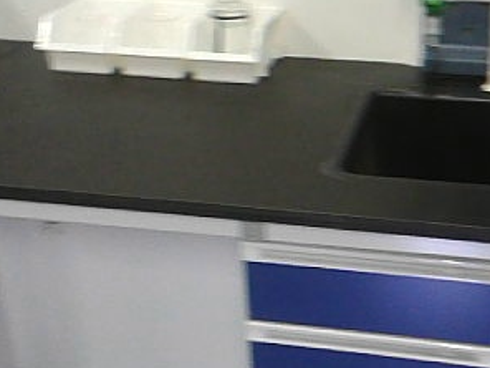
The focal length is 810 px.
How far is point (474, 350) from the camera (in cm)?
125.7
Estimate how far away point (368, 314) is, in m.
1.253
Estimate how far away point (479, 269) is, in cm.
120.1
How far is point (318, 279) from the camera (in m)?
1.240
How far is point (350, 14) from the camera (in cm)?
177.5
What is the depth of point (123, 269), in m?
1.696
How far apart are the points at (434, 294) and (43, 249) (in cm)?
91.4
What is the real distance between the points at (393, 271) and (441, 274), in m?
0.072
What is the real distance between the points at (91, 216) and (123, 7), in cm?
76.7
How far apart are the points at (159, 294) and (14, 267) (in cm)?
32.3
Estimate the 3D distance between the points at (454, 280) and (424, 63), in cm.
62.7
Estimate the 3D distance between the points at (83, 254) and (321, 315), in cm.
67.4
